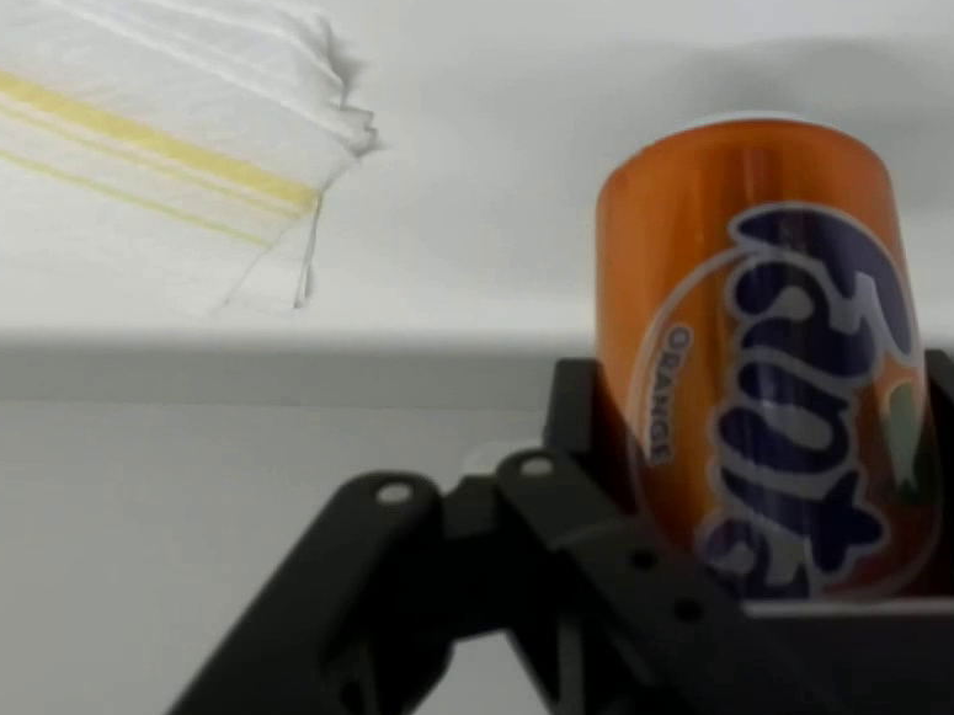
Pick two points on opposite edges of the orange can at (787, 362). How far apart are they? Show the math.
Real size ≈ 5.2 cm
Edge pixels: (601, 392), (921, 342)
Size in pixels = √((921 - 601)² + (392 - 342)²) = 324 px
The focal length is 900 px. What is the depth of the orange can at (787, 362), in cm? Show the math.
Distance = focal length × real size / size in pixels = 900 × 5.2 / 324 = 14.4 cm
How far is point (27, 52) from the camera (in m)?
0.204
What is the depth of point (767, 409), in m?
0.130
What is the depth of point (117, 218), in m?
0.270
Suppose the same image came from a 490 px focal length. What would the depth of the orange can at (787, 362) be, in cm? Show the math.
Distance = focal length × real size / size in pixels = 490 × 5.2 / 324 = 7.9 cm
